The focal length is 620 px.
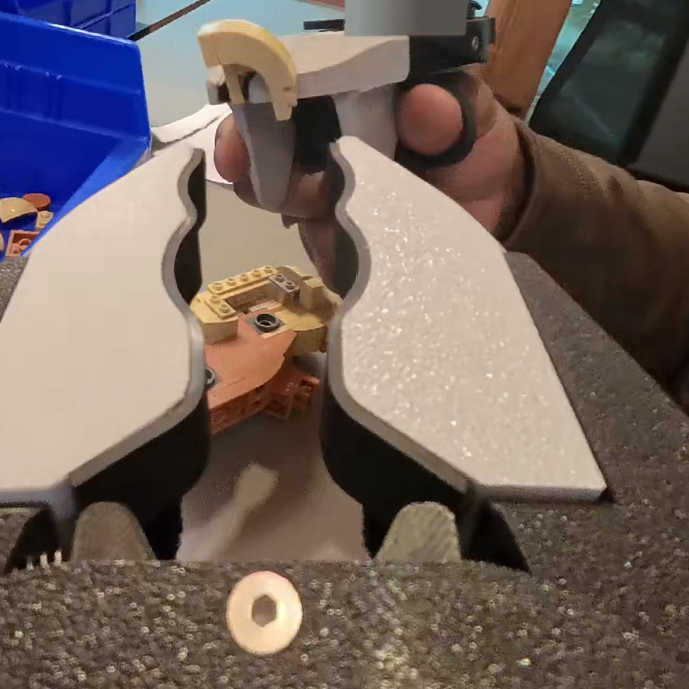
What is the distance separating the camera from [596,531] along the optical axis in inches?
2.71

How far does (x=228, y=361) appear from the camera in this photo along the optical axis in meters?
0.272

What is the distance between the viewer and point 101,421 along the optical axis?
0.232 ft

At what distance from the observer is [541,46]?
5.137ft

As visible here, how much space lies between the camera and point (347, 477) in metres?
0.083

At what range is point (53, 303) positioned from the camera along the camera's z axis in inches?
3.21

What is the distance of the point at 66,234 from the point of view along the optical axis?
0.300ft

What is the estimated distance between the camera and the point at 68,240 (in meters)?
0.090

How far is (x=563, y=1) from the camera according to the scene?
1495mm
